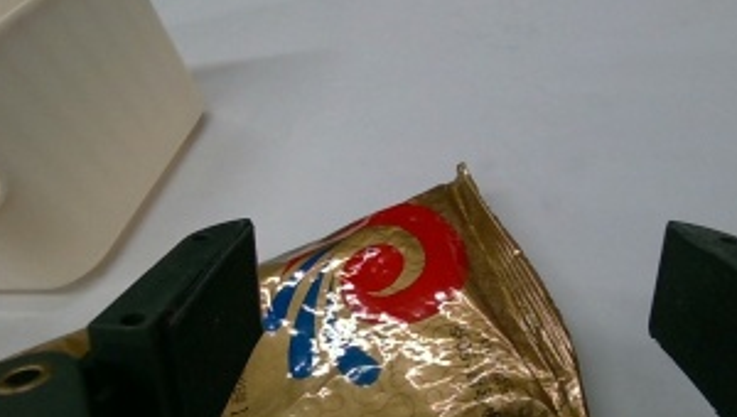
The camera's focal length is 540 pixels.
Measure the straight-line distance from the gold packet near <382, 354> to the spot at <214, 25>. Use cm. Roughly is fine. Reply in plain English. The distance of the gold packet near <382, 354> from the spot at <214, 25> is about 33 centimetres.
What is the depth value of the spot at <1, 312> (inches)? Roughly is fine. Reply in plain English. The spot at <1, 312> appears at a camera distance of 9 inches.
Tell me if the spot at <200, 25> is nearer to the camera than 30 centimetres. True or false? False.
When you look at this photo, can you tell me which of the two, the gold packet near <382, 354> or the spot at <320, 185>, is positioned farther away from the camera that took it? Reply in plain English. Between the gold packet near <382, 354> and the spot at <320, 185>, the more distant from the lens is the spot at <320, 185>.
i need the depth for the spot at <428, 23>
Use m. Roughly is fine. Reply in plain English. The spot at <428, 23> sits 0.29 metres from the camera.
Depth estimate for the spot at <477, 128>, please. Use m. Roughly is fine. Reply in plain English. From the lens, the spot at <477, 128> is about 0.21 metres away.
